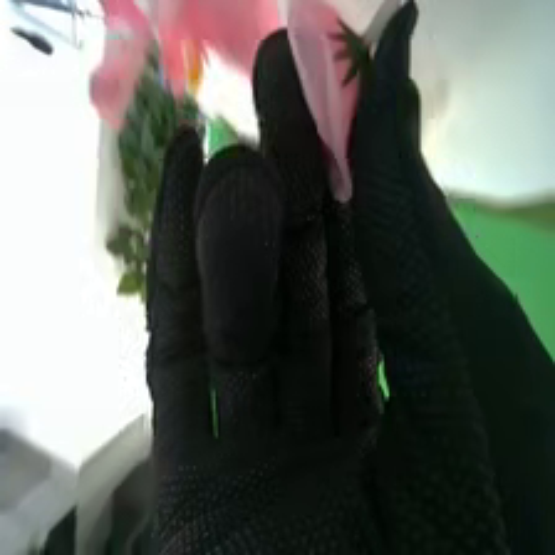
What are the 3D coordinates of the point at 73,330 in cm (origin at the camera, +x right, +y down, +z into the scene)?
(-196.2, 29.4, 262.8)

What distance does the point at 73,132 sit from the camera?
2.31m

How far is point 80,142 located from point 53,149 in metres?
0.19

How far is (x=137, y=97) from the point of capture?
2612 mm

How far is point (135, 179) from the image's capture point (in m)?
2.66

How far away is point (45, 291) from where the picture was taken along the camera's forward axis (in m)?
2.52

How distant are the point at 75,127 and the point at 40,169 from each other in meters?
0.34

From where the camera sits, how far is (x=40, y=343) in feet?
8.54

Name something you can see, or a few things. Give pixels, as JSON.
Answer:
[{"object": "pink flower", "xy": [325, 105]}]

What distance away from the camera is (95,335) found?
2747 millimetres

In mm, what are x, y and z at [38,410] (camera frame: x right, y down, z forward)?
(-2338, 732, 2683)

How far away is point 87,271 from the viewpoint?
258.9 cm

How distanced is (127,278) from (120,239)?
0.777 feet

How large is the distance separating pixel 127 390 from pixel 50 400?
687 millimetres

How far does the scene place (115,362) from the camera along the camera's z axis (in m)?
2.97
